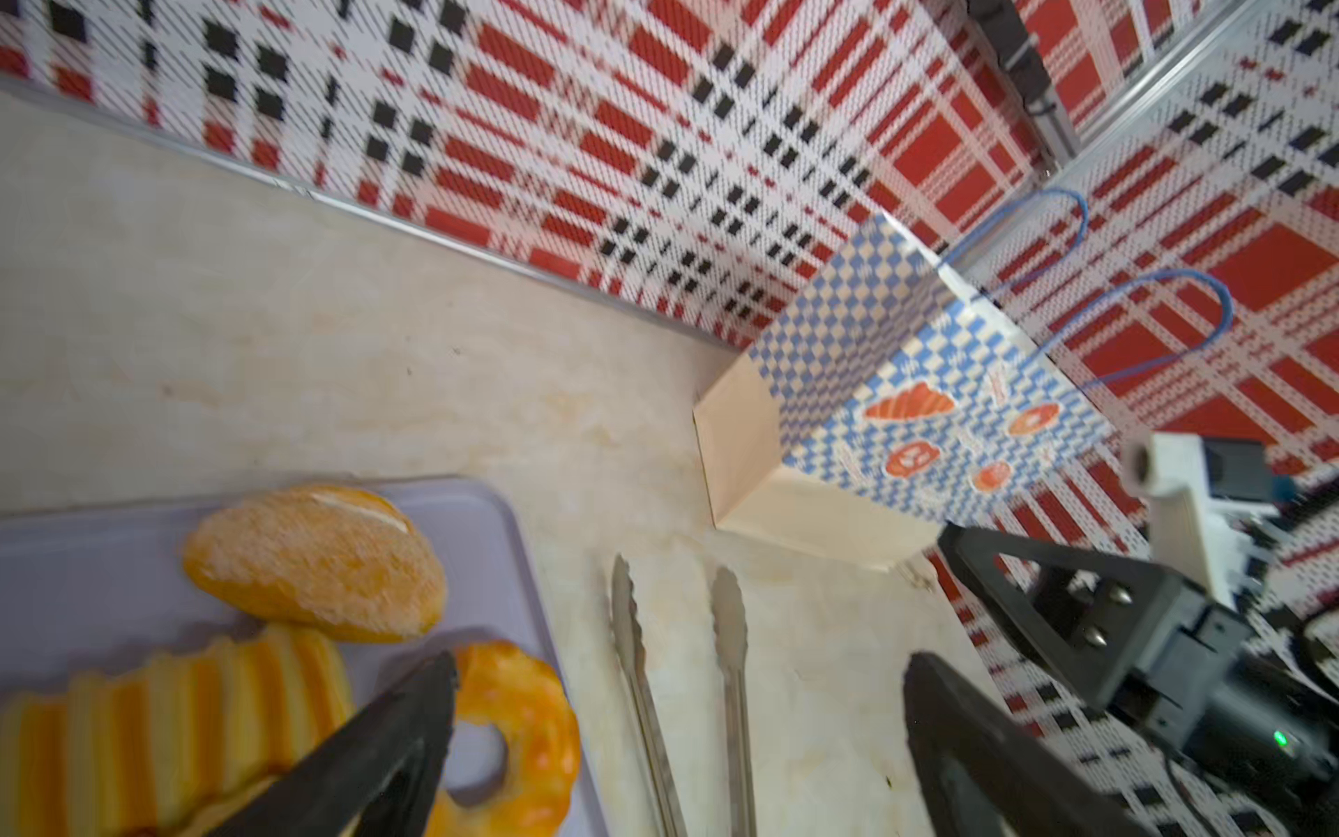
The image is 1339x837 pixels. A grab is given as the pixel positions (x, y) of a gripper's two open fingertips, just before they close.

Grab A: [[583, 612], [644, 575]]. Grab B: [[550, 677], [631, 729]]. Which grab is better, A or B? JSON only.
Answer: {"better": "A", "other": "misses"}

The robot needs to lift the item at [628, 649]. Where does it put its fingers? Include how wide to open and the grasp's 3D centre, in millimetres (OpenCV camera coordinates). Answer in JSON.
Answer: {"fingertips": [[600, 605], [644, 619]], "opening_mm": 36, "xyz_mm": [-41, 137, 344]}

